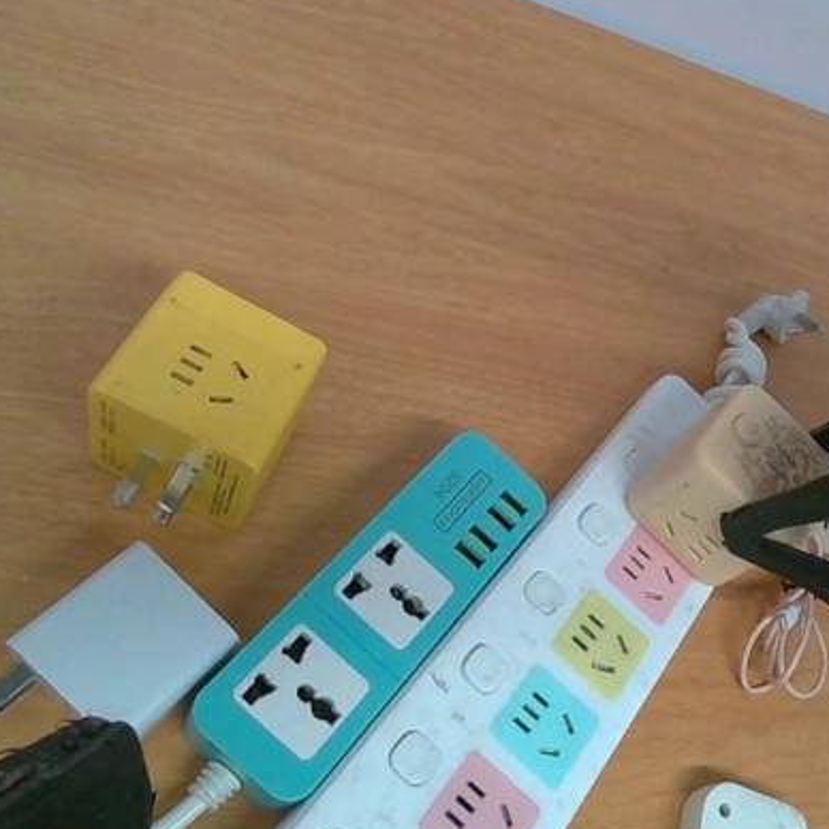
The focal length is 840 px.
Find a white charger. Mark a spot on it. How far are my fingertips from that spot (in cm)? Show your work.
Where the fingertips would meet: at (535, 770), depth ≈ 9.5 cm
White charger: at (124, 646), depth ≈ 26.5 cm
Ahead = object depth - fingertip depth = 26.5 - 9.5 = 17.0 cm
Right of the fingertips ≈ -12.9 cm
Down from the fingertips ≈ 2.1 cm
Total distance = sqrt(ahead^2 + right^2 + down^2) = sqrt(17.0^2 + (-12.9)^2 + 2.1^2) = 21.4 cm
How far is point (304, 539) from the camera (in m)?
0.33
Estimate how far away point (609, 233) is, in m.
0.48
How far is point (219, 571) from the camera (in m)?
0.31
